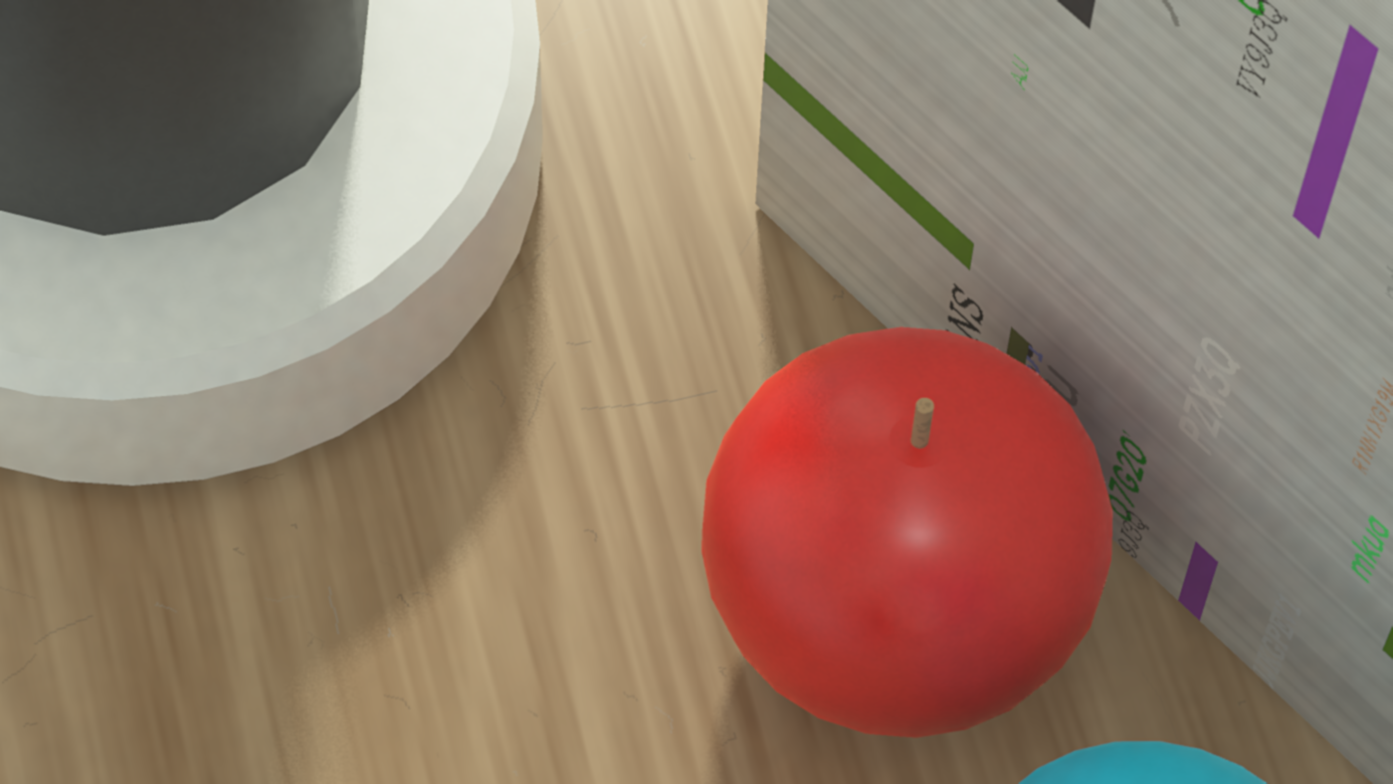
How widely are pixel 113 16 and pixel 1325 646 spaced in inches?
7.73

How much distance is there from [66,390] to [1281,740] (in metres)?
0.190

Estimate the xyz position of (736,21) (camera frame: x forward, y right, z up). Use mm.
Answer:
(626, 7, 62)

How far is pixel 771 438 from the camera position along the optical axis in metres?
0.531

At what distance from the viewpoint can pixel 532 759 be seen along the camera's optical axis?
1.835 ft

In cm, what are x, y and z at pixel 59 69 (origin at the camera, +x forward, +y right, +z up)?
(52.4, -9.0, 4.5)

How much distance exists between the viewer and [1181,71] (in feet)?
1.562

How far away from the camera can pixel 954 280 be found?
22.29 inches

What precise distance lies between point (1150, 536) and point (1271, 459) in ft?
0.161

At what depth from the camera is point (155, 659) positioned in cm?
56.6

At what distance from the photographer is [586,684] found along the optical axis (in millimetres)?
566

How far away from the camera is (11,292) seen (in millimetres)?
557

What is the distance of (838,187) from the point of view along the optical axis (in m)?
0.579

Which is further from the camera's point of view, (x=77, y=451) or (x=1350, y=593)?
(x=77, y=451)

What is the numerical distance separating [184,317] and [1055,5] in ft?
0.476

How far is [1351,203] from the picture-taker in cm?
46.3

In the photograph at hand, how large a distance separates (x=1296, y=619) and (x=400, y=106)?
0.516 feet

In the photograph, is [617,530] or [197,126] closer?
[197,126]

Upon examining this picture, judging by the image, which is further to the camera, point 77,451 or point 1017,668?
point 77,451

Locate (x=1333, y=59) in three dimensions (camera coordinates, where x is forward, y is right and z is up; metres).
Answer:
(0.447, 0.076, 0.040)
